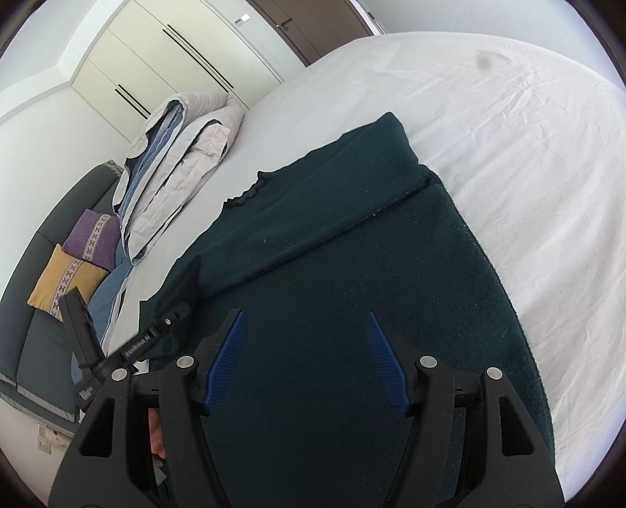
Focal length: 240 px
Prompt: Measure the straight-line distance from the spot at (211,158) to the spot at (299,257).
A: 739 mm
B: 408 mm
Response: A

Prompt: Please tell me whether the spot at (299,257) or the spot at (497,317) is farther from the camera.
A: the spot at (299,257)
B: the spot at (497,317)
Response: A

Prompt: Looking at this photo, what's the depth of the spot at (437,323)?
A: 252 mm
B: 83 mm
C: 144 mm
Response: C

Prompt: The spot at (119,136) and the spot at (356,310): which one is nearer to the camera?
A: the spot at (119,136)
B: the spot at (356,310)
Response: B

Prompt: Work out how far the spot at (242,84) is from the camera's viewpoint.
A: 2241 mm
B: 1284 mm
Response: A

Prompt: Could you tell me how far apart the spot at (119,136) and the spot at (497,317) really are?
A: 1737 mm
B: 2579 mm
C: 3830 mm
Response: C

